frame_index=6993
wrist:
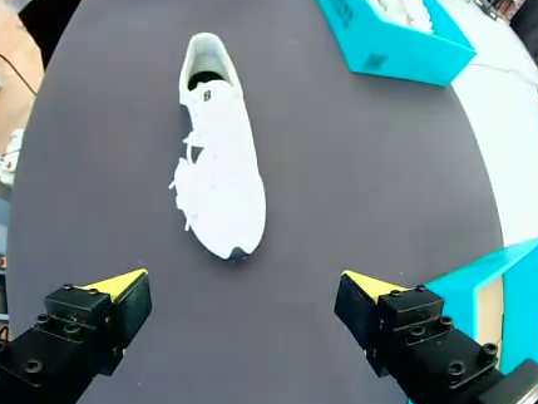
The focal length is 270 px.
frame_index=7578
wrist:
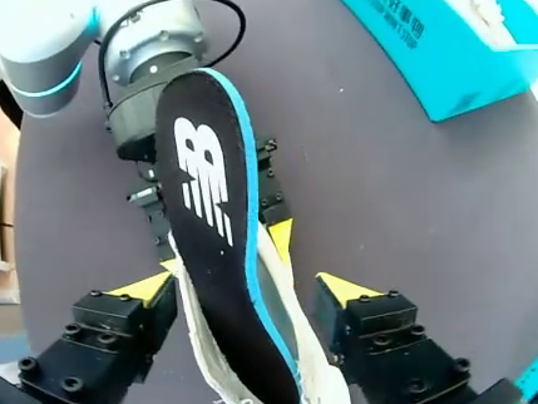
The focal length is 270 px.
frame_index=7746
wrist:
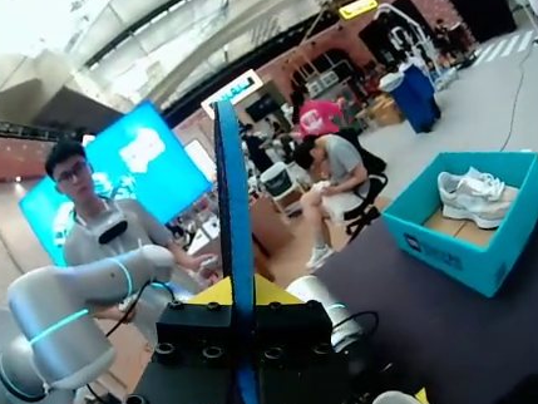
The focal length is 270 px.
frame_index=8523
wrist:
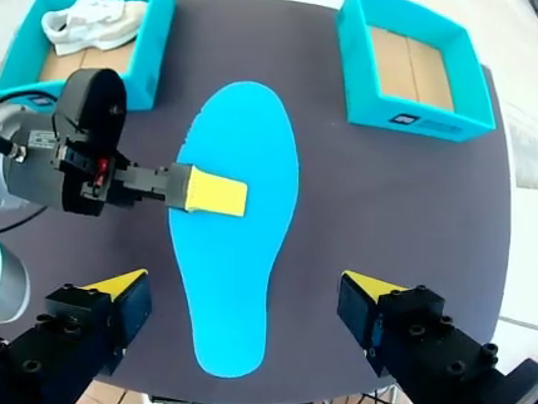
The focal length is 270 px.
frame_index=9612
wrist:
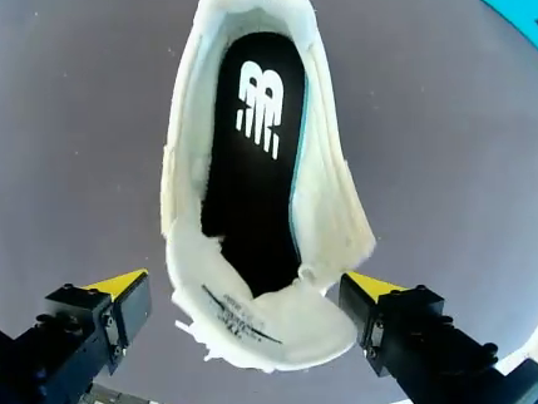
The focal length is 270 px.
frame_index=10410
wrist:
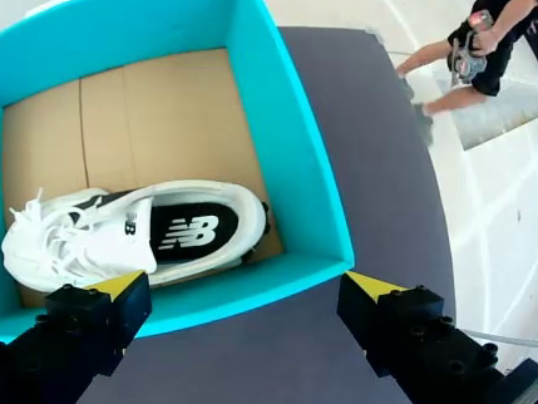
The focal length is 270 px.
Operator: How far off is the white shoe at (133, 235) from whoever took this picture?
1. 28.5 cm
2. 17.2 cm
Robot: 2.
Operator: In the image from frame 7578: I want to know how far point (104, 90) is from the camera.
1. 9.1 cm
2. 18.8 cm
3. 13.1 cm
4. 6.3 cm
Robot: 2.
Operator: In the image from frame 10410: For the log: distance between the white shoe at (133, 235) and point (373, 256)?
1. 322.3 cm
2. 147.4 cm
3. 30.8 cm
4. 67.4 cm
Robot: 3.
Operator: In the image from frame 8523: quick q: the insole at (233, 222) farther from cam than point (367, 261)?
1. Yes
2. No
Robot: 2.
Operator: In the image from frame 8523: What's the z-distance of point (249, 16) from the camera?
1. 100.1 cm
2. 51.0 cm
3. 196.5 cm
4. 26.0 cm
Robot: 2.
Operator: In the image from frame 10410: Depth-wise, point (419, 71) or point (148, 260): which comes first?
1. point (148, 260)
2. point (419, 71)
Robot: 1.
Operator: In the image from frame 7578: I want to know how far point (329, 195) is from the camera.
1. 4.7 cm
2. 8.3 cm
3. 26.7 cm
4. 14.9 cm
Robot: 3.
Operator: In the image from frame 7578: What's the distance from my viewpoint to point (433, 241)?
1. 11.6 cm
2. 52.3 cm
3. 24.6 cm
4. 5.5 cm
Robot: 3.
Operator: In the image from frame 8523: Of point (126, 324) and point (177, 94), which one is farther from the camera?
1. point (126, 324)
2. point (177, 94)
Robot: 2.
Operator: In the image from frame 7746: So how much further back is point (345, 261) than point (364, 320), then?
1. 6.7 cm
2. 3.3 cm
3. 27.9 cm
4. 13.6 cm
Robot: 3.
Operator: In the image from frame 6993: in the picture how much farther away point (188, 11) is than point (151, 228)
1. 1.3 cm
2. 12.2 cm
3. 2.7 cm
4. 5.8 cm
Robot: 2.
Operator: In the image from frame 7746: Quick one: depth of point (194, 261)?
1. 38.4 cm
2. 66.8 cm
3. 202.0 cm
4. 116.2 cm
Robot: 4.
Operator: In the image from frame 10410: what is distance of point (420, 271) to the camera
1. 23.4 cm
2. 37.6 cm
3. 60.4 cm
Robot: 2.
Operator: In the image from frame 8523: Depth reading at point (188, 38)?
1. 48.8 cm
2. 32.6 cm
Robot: 1.
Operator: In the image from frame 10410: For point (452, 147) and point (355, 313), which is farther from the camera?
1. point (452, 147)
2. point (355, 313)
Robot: 1.
